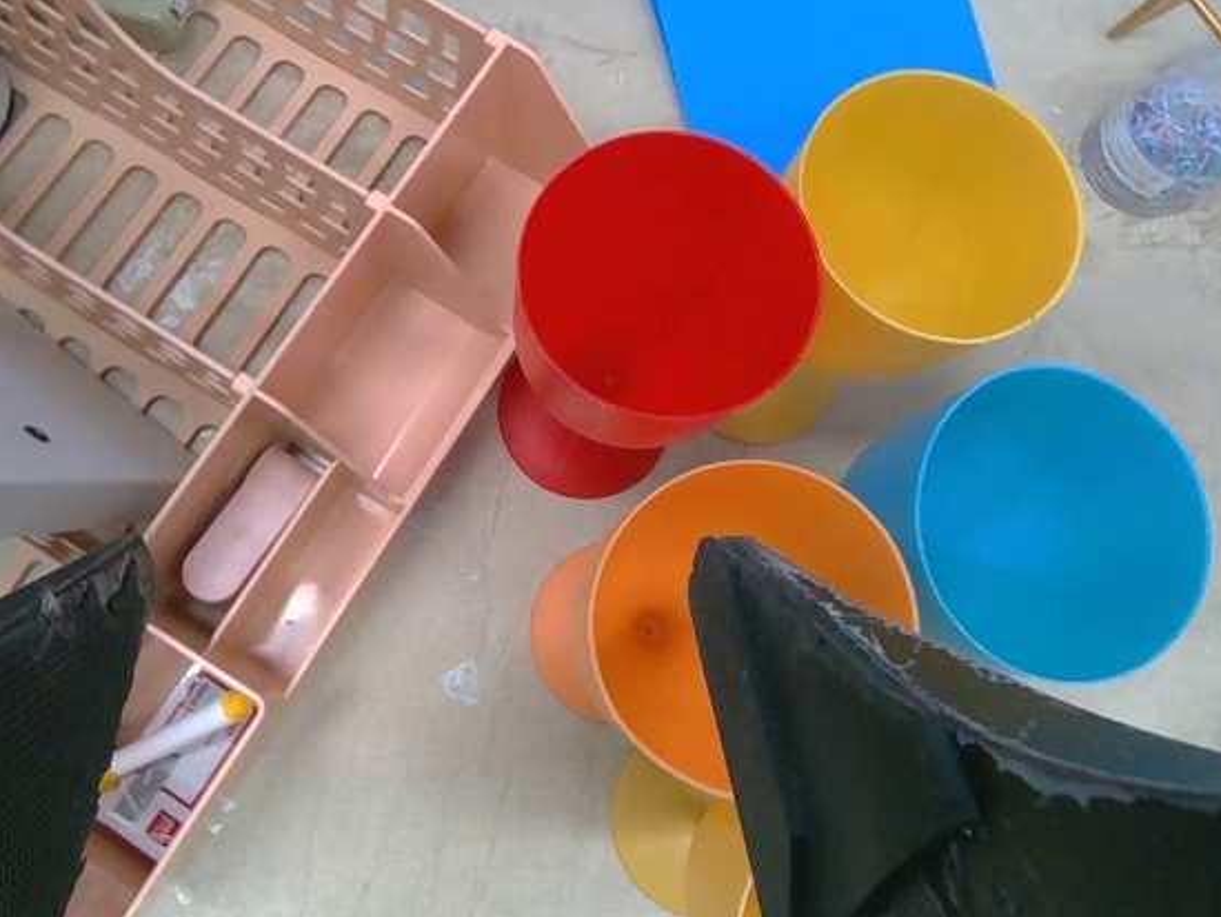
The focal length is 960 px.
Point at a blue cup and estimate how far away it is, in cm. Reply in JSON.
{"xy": [1028, 487], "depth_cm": 30.1}
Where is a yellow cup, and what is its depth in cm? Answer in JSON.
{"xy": [931, 180], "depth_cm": 31.2}
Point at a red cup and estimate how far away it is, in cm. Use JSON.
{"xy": [669, 274], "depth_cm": 30.8}
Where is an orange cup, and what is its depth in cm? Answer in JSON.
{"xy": [742, 507], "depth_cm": 26.5}
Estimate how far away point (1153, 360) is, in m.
0.443
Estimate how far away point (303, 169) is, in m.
0.348
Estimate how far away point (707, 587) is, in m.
0.147
